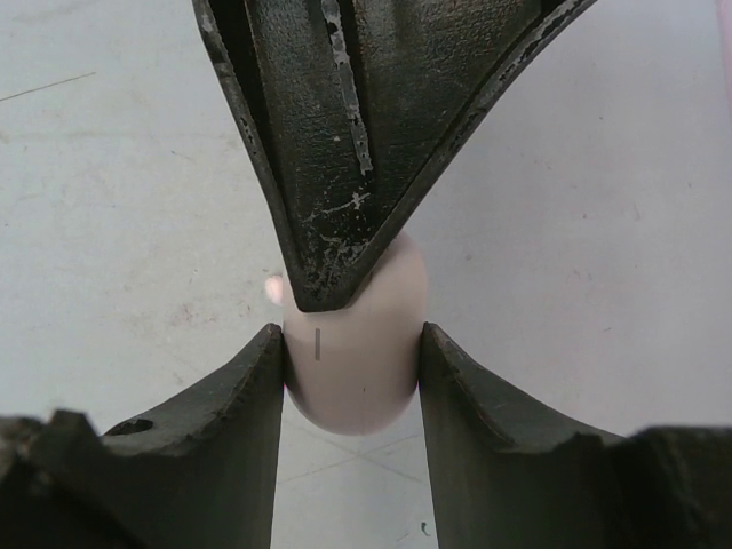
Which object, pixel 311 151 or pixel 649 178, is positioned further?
pixel 649 178

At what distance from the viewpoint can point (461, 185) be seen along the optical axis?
0.387m

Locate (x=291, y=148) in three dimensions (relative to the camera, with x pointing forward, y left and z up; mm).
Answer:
(105, 16, 27)

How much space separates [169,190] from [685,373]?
0.504 m

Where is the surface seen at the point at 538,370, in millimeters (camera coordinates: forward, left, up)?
(412, -143, -79)

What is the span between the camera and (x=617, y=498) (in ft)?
0.140

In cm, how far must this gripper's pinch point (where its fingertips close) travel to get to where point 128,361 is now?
18.8

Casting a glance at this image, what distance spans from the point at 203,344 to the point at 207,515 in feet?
0.792

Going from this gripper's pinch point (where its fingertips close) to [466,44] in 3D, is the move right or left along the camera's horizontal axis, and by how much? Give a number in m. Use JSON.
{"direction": "right", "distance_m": 0.023}

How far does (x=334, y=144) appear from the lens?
0.339ft

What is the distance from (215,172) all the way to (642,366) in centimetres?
41.8

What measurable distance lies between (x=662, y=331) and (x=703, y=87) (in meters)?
0.272

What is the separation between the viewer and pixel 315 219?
111mm

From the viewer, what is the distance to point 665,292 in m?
0.488

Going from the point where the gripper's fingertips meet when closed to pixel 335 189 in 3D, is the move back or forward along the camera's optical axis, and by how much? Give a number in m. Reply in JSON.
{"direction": "back", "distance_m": 0.042}

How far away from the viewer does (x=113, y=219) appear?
28.0cm

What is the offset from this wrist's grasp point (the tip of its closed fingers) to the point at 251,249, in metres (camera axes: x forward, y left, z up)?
(0.164, 0.069, 0.034)

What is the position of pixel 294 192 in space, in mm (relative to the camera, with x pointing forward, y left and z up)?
(109, 16, 18)

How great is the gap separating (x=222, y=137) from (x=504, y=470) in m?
0.291

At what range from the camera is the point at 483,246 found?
1.293 ft

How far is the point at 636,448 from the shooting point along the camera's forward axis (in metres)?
0.040

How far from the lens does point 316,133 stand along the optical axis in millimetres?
103

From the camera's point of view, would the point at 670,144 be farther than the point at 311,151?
Yes

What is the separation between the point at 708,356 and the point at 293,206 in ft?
1.824

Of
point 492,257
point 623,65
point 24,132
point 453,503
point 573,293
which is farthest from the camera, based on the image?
point 623,65

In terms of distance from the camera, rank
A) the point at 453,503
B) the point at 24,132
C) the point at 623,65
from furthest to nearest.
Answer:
the point at 623,65, the point at 24,132, the point at 453,503

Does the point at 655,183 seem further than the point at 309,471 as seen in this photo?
Yes
